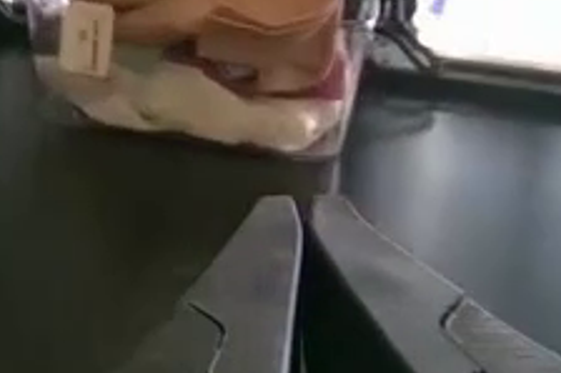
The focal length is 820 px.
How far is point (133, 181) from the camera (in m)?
0.531
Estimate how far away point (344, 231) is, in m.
0.093
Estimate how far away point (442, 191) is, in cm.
56.3
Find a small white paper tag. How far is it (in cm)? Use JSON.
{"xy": [81, 36], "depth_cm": 55.8}
